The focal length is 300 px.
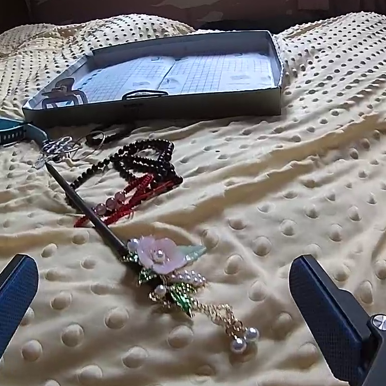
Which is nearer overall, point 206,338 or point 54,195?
point 206,338

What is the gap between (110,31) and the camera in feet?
2.023

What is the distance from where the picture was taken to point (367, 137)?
24.1cm

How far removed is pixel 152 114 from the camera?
12.77 inches

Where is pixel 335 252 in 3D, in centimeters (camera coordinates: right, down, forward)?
(8.3, 3.5, 15.9)

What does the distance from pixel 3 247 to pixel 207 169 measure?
16.1 cm

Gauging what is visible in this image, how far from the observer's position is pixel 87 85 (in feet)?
1.464

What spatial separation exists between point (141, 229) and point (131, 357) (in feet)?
0.249

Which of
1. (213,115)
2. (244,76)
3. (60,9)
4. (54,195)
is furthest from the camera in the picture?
(60,9)

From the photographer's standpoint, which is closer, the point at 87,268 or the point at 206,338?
the point at 206,338

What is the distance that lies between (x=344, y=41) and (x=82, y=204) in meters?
0.480

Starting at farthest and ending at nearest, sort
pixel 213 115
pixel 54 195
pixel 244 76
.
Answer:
pixel 244 76 > pixel 213 115 > pixel 54 195

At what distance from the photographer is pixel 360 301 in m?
0.130

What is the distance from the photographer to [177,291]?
0.138 metres

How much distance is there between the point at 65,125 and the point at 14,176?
12.2 centimetres

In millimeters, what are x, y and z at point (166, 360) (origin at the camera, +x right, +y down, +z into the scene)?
(-10, 75, 119)

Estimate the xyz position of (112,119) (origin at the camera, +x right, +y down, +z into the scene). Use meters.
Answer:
(-0.094, -0.086, 0.337)

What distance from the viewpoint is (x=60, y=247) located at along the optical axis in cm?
16.9

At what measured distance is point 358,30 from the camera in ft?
1.463

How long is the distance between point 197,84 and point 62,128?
19.0 centimetres

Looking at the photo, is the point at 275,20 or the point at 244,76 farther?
the point at 275,20

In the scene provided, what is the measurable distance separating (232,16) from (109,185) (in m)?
1.214

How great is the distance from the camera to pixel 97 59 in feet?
1.729
